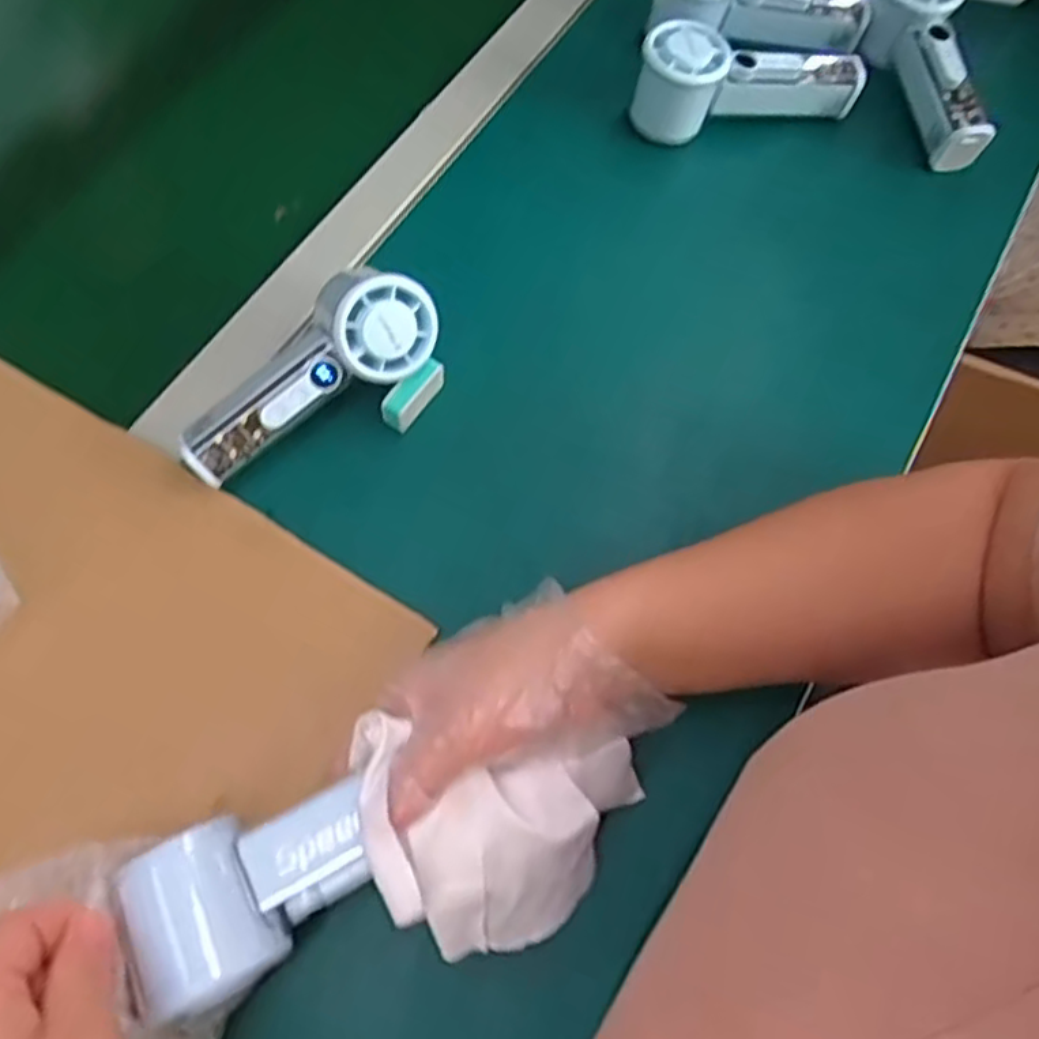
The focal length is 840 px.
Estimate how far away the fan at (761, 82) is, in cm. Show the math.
Edges: (640, 49), (861, 93)
Actual size ≈ 15.3 cm
Apparent size = √((861 − 640)² + (93 − 49)²) = 225 px
Distance = focal length × actual size ÷ apparent size = 840 × 15.3 ÷ 225 = 57.1 cm
